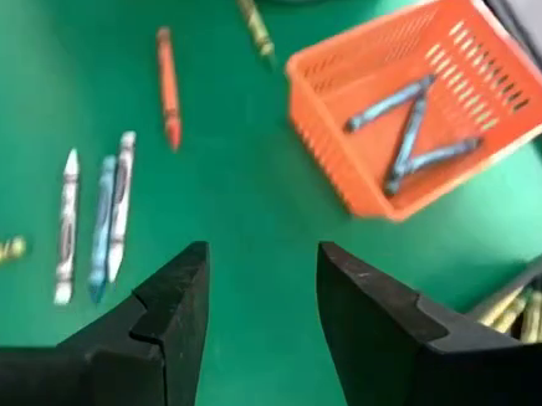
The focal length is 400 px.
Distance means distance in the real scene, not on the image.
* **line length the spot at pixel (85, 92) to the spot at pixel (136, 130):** 1.8 inches
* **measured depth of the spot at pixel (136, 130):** 10.4 inches
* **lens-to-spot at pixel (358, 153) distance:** 11.5 inches
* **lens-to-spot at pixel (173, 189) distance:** 10.2 inches
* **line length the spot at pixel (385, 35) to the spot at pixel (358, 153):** 3.2 inches
